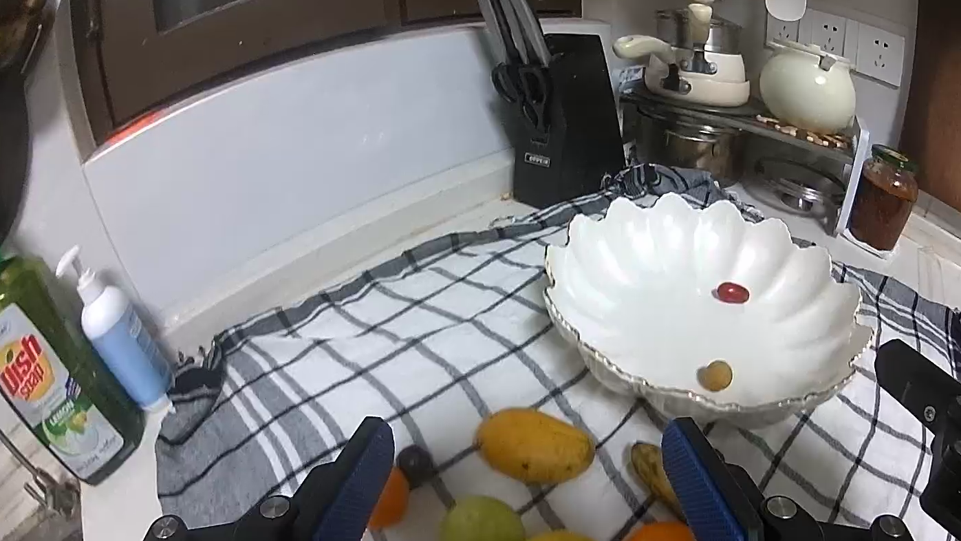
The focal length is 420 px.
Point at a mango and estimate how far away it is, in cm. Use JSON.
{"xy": [534, 444], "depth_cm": 25.4}
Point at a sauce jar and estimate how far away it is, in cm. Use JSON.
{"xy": [884, 198], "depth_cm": 42.6}
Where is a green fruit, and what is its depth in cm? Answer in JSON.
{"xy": [483, 535], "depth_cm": 20.3}
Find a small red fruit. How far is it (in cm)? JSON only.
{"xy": [732, 293], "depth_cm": 37.9}
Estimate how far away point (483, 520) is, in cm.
20.8
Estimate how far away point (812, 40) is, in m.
0.49
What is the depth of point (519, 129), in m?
0.53
